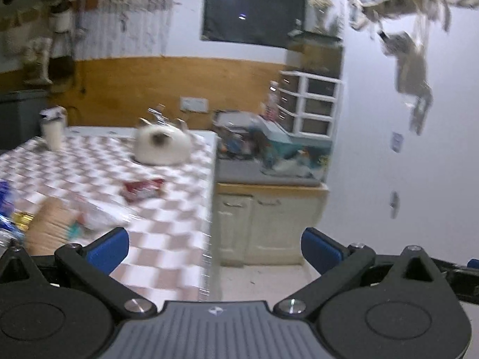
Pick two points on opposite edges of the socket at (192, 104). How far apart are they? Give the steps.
Real size ≈ 18.1 cm
Edge pixels: (180, 104), (207, 105)
Apparent size = sqrt((207 - 180)^2 + (105 - 104)^2) = 27 px
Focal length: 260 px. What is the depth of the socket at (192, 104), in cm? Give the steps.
Distance = focal length * real size / apparent size = 260 * 18.1 / 27 = 174.3 cm
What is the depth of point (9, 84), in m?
1.57
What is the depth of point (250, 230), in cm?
131.7
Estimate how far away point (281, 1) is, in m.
1.49
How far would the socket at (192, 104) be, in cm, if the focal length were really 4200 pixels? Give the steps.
Distance = focal length * real size / apparent size = 4200 * 18.1 / 27 = 2815.6 cm
